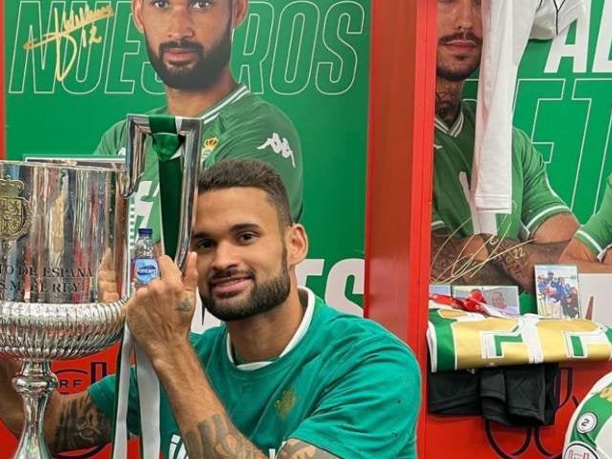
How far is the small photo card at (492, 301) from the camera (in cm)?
235.9
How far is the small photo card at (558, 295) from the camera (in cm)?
235.4
